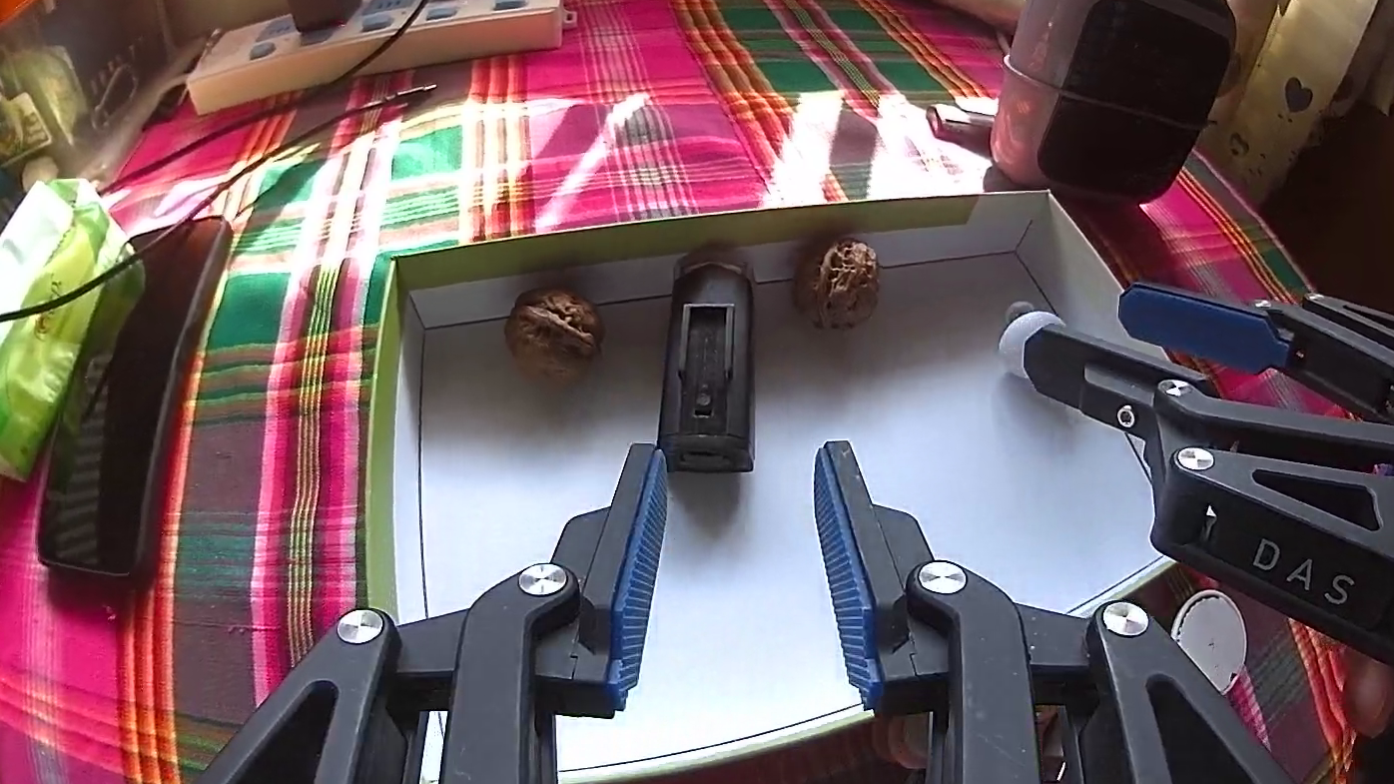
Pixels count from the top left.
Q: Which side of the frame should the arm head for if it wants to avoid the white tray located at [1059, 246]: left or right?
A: left
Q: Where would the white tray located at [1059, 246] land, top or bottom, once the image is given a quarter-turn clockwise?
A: bottom
